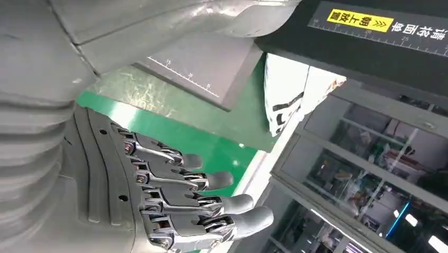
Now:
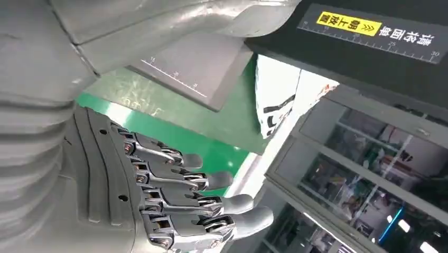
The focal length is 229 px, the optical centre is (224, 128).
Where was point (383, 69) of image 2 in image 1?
[396, 65]
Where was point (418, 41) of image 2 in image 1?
[431, 35]
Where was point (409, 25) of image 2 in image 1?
[422, 19]
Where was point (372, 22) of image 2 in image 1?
[383, 18]
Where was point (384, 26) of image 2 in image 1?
[396, 22]
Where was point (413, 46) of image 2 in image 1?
[426, 41]
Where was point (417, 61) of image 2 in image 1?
[430, 55]
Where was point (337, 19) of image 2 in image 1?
[348, 16]
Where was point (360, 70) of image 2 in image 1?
[372, 66]
